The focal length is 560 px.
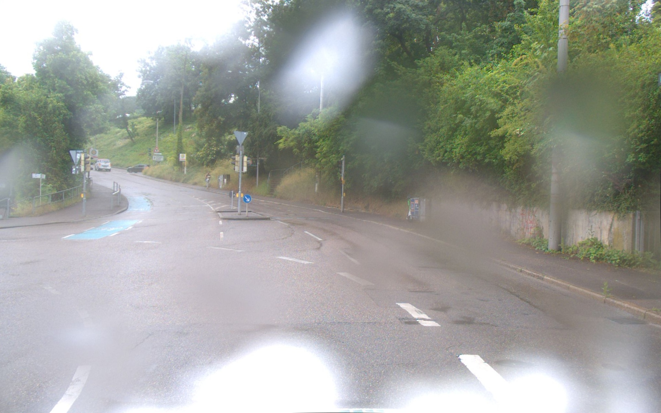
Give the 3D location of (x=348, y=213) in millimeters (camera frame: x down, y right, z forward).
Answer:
(562, 755, 33081)

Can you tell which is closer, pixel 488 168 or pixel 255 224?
pixel 488 168

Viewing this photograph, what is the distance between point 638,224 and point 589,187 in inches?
73.1

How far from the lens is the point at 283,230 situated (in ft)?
72.3

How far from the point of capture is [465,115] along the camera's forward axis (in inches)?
786

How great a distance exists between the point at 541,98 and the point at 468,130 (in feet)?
13.4

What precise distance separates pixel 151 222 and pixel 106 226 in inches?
83.4

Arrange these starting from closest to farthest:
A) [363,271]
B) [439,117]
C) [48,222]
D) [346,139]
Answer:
1. [363,271]
2. [439,117]
3. [48,222]
4. [346,139]

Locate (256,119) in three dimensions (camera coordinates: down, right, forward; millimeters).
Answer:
(-7421, -7351, 51662)

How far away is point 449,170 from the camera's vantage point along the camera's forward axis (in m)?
23.8

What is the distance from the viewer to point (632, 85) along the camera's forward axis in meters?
11.7

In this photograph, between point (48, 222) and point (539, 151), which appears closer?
point (539, 151)

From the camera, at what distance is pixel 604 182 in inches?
526

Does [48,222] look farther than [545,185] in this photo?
Yes

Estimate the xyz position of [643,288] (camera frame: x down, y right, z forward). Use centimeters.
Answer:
(140, 532, 961)

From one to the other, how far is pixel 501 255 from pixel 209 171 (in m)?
47.8

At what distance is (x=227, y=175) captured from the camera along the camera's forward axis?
191 ft

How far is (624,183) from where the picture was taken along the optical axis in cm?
1261

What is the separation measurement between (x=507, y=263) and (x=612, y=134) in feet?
11.8

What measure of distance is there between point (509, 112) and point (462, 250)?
417cm

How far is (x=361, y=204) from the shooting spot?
3555 centimetres

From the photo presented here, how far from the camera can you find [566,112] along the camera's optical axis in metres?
13.7

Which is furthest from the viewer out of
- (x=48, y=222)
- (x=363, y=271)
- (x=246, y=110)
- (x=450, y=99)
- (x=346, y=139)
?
(x=246, y=110)
